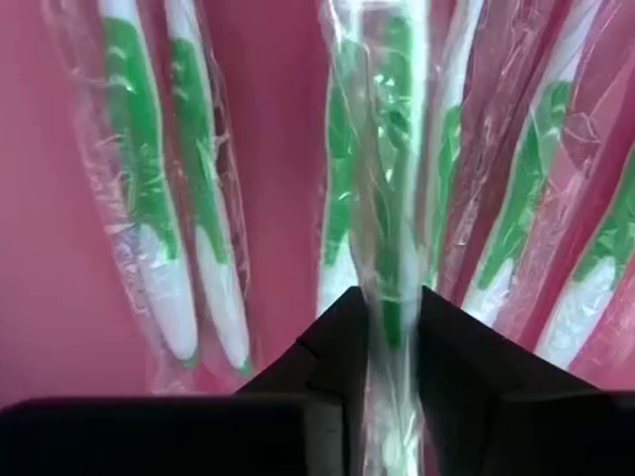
> dist the spot at pixel [308, 52] to the pink tray seen at [13, 198]?
Best guess: 9.4 cm.
> dist the spot at pixel [345, 361] to the spot at pixel [253, 238]?
Best guess: 6.7 cm.
> dist the spot at pixel [123, 319] to the spot at pixel [372, 45]?
Best guess: 11.6 cm.
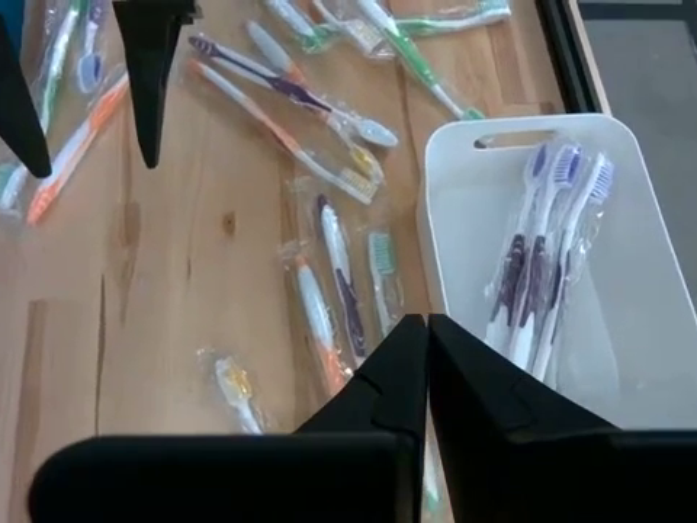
> dist the spot at pixel [198, 416] to the white bin seen at [654, 313]?
Best guess: 28.8 cm.
> dist the spot at pixel [433, 108] to the spot at pixel [160, 337]?
Best guess: 26.3 cm.
> dist the spot at pixel [551, 128] to the spot at pixel [53, 259]?
Best guess: 33.8 cm.
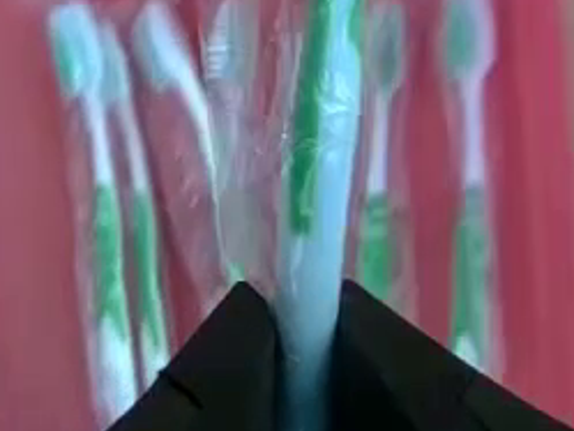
> dist the spot at pixel [413, 180] to the spot at pixel [118, 107]?
Best guess: 10.9 cm.
> dist the spot at pixel [231, 321] to the spot at pixel [420, 335]?
Best guess: 2.2 cm.
> dist the spot at pixel [494, 72] to the spot at pixel [231, 429]?
Best guess: 19.9 cm.
